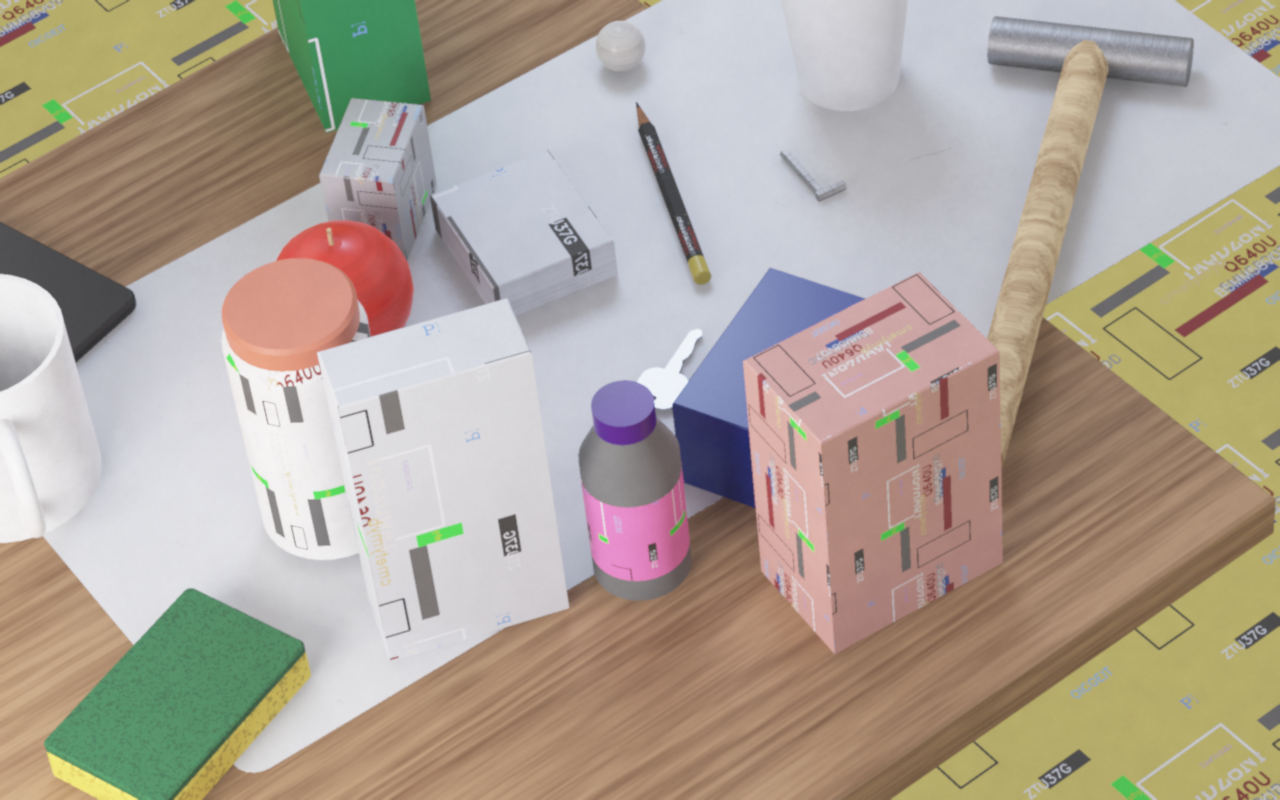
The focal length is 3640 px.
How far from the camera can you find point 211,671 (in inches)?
68.35

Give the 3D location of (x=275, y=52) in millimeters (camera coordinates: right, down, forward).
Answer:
(-208, -199, 2082)

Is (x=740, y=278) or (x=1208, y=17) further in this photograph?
(x=1208, y=17)

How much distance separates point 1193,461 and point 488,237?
391mm

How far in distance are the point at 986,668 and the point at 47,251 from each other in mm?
580

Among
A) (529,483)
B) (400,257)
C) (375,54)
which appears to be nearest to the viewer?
(529,483)

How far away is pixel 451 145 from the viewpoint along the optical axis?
79.34 inches

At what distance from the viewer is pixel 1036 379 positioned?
185.9cm

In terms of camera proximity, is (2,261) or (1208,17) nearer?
(2,261)

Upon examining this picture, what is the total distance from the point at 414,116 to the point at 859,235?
246mm

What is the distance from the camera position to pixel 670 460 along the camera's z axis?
172.6 cm

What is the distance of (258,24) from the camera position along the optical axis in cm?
352.4

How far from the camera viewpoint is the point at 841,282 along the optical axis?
1917 millimetres

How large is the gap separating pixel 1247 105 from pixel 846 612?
1.425ft

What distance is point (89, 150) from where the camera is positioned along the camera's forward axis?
2037mm

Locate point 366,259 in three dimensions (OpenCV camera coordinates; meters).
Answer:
(-0.140, -0.072, 1.864)

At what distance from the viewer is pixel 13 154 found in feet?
11.23
